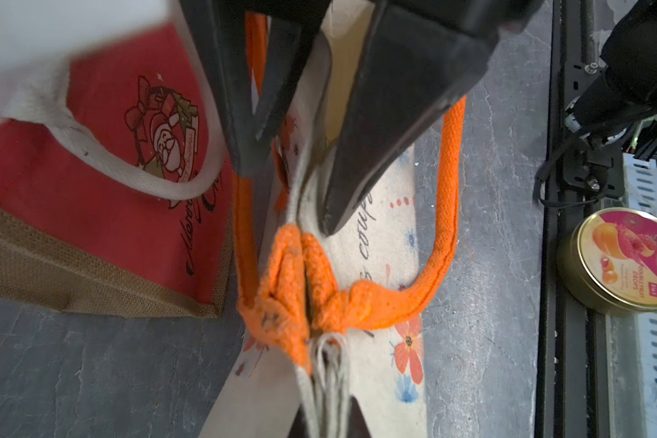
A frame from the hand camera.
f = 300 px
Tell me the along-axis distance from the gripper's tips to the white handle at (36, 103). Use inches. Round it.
Around 3in

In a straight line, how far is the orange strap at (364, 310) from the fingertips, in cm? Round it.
Around 3cm

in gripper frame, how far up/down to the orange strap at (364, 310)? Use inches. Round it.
Up by 1in

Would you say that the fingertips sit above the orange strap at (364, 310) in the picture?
No

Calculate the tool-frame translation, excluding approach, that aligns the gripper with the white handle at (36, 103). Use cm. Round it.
Left by 12cm, then up by 8cm

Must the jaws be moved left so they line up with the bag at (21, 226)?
Yes

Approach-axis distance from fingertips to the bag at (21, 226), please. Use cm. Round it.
Around 6cm

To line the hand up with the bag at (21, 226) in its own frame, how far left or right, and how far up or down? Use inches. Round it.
Left by 6in, then up by 1in

